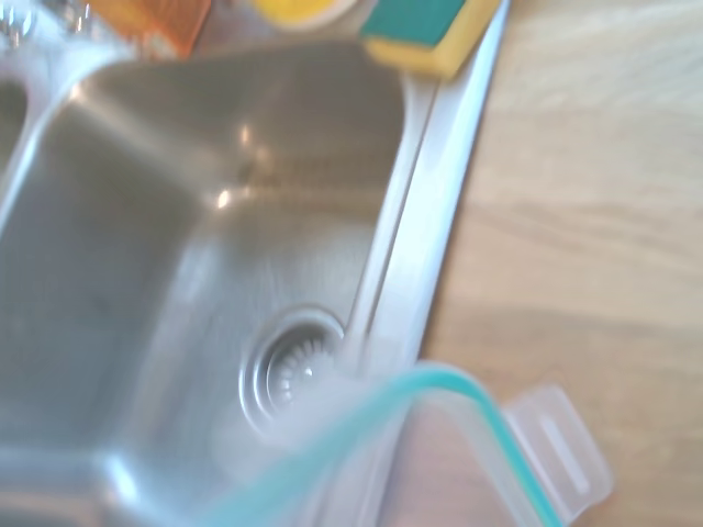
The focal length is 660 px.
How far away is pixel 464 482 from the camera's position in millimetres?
275

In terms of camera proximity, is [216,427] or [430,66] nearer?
[430,66]

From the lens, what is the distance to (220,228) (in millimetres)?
610

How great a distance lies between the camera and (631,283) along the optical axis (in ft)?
0.885

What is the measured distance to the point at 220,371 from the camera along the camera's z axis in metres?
0.560

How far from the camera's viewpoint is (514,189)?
31.3 centimetres

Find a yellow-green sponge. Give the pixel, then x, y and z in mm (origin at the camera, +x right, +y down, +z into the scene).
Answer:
[434,26], at (37, -121, 332)

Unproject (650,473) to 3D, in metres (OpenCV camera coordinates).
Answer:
(0.106, 0.075, 0.242)

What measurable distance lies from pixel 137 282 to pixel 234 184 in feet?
0.414

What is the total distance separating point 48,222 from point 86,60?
139 mm

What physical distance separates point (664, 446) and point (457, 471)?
0.081 metres

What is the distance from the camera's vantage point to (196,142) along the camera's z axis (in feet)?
1.890

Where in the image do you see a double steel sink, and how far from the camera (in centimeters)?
(221, 253), 60.1 centimeters

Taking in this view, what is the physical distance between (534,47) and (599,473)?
20.7 centimetres

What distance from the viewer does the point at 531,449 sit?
0.267m

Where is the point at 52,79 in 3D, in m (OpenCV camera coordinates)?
(-0.268, -0.163, 0.578)

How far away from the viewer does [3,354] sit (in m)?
0.534

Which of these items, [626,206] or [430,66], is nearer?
[626,206]
